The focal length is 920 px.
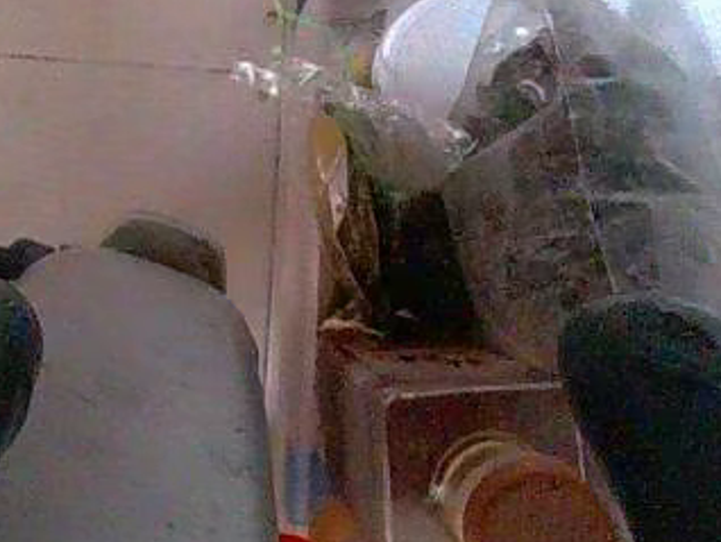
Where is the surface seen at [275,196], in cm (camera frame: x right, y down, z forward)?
(-5.4, -4.8, 57.9)

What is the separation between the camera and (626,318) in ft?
0.332

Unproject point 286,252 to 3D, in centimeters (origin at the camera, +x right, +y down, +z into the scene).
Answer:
(-4.7, -1.2, 58.2)

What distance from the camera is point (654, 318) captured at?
0.098 m

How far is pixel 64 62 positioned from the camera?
1.781ft

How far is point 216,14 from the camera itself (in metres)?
0.556

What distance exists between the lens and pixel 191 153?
564 mm

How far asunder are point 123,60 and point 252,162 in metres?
0.103

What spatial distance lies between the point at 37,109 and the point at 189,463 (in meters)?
0.461

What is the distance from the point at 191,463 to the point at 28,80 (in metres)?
0.465

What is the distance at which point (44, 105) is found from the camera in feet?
1.782

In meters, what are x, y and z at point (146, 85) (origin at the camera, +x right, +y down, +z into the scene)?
(-0.133, -0.116, 0.554)

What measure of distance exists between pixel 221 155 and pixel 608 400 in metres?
0.486

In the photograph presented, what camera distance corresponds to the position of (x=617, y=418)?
100mm

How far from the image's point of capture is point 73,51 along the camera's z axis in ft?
1.782

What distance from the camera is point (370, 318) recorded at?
1.204 ft
